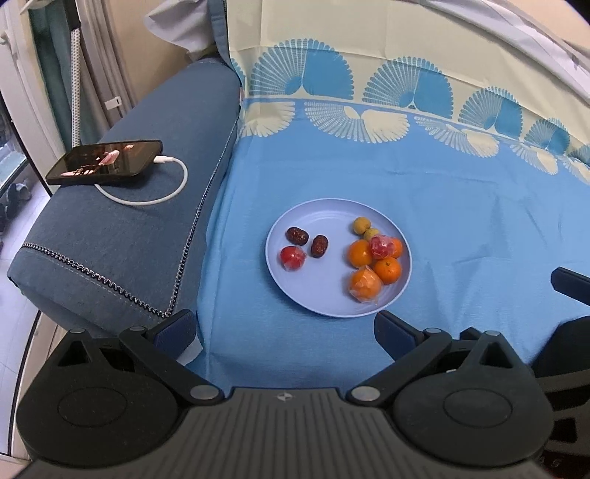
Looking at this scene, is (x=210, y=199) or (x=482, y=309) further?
(x=210, y=199)

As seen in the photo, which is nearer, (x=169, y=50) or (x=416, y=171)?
(x=416, y=171)

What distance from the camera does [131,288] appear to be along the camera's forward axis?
231 mm

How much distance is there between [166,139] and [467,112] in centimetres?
79.6

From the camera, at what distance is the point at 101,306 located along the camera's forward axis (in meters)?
0.200

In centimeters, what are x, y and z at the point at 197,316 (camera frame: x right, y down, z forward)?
(-11.0, 8.6, 31.7)

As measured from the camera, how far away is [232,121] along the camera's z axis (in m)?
0.567

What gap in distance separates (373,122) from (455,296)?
49.1 centimetres

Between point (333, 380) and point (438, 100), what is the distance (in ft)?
2.471

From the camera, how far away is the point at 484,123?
622 mm

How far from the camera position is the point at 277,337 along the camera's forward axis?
31.1cm

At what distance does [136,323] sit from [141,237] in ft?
0.293

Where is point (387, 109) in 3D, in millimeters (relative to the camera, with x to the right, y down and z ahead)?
(272, -371, 644)

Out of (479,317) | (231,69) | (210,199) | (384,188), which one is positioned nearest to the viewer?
(479,317)

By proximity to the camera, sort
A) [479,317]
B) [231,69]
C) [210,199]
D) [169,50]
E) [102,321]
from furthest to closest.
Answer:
[169,50], [231,69], [210,199], [479,317], [102,321]

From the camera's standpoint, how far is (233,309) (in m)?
0.331

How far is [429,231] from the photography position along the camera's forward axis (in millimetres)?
411

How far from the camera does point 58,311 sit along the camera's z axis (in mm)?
192

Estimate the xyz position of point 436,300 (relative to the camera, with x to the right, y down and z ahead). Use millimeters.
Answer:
(200, 74, 324)

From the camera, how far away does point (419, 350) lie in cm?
7.9

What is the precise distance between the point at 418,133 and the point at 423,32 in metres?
0.299

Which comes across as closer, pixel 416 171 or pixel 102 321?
pixel 102 321

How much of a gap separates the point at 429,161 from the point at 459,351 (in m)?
0.571
